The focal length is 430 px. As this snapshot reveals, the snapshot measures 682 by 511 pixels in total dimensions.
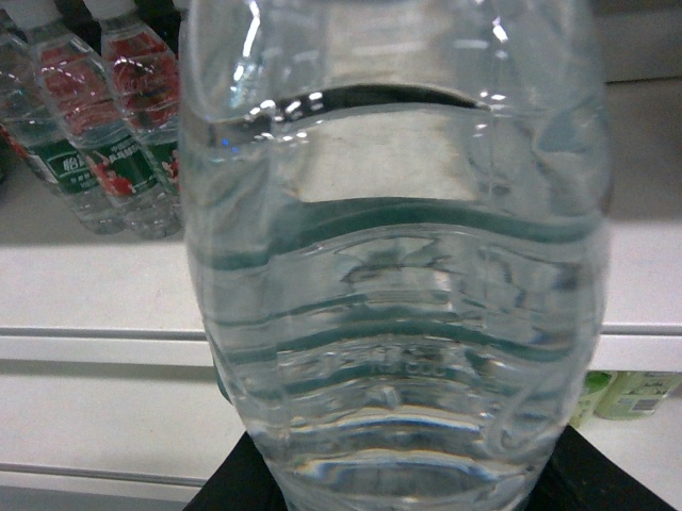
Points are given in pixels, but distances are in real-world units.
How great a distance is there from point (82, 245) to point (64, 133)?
6.41 inches

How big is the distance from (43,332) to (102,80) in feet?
0.775

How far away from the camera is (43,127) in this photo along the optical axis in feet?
1.219

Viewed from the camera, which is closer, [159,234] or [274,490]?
[274,490]

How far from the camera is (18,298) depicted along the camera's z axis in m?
0.428

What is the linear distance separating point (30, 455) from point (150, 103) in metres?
0.540

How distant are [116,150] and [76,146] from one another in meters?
0.032

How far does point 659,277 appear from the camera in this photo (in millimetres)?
333

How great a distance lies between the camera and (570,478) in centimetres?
6.5

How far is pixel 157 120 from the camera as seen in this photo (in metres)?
0.344

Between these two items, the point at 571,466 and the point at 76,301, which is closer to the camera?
the point at 571,466

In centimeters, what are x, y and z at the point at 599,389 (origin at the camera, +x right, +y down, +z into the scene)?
(25.0, 12.3, 42.1)

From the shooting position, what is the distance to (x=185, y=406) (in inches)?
23.46

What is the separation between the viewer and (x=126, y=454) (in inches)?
22.37

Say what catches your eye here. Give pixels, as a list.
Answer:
- water bottle [394,267]

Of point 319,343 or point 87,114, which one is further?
point 87,114

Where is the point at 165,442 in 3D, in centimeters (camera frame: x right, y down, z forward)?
(-24.5, 23.9, 57.2)

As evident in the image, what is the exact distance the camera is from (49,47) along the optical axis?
328 millimetres
